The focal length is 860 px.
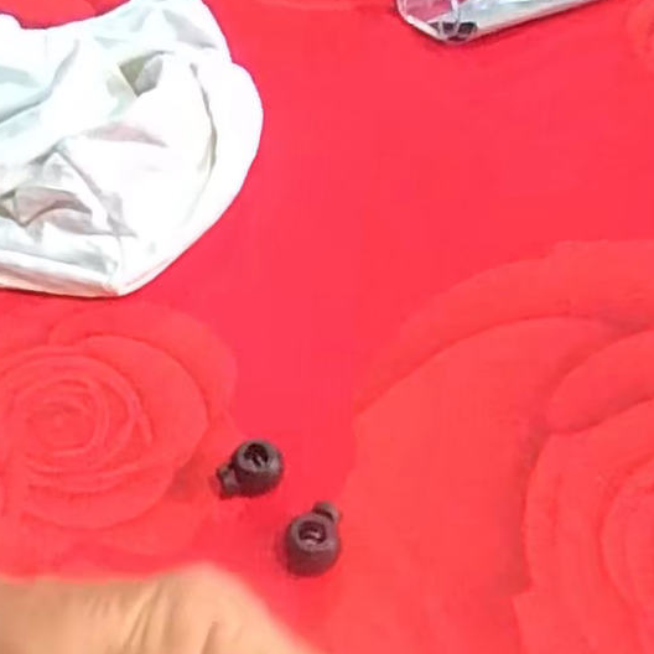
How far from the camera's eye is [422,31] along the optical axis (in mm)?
414

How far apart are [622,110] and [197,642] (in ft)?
0.954

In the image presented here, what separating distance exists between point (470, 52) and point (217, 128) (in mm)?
138

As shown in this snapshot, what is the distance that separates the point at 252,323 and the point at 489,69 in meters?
0.176

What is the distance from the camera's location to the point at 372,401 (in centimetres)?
27.8

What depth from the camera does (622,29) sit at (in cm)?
40.6

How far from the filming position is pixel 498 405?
0.276 meters

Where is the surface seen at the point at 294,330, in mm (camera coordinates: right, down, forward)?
(-12, 1, 298)

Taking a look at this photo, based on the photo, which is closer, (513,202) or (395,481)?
(395,481)

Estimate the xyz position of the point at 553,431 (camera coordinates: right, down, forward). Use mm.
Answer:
(67, 31, 270)

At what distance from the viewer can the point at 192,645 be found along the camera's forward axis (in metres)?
0.164

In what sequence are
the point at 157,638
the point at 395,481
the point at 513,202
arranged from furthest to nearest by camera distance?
1. the point at 513,202
2. the point at 395,481
3. the point at 157,638

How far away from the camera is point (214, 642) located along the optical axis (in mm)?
165

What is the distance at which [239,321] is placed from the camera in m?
0.301

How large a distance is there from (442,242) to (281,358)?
7.8 cm

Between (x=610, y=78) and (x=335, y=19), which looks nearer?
(x=610, y=78)

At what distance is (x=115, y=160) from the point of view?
0.987 feet

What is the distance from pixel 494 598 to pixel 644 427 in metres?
0.073

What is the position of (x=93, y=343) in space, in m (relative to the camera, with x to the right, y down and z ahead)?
(-0.081, 0.006, 0.293)

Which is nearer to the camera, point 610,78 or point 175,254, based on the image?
point 175,254

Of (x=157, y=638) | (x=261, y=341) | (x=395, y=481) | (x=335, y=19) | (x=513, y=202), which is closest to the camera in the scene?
(x=157, y=638)

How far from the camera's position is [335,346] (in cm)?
29.3

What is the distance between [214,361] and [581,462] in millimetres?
117
